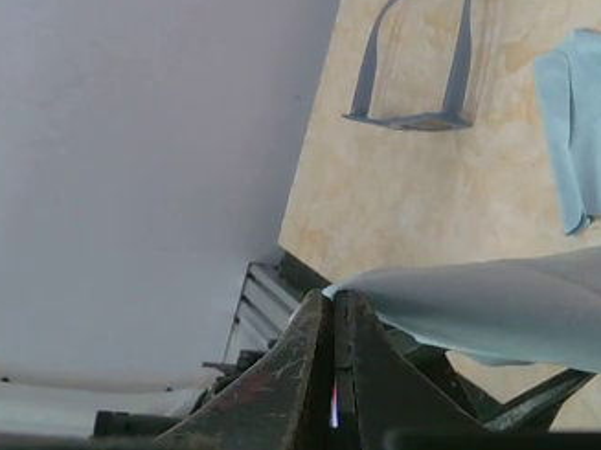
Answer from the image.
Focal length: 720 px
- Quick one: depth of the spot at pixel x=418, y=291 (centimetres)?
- 15.9 cm.
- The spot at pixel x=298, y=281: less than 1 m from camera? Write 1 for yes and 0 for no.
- 1
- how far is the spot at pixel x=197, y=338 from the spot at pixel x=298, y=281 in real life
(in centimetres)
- 16.8 cm.
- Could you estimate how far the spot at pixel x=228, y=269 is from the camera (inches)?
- 35.5 in.
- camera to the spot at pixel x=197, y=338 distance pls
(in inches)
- 35.7 in.
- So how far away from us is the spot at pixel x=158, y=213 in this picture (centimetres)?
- 85.0 cm.
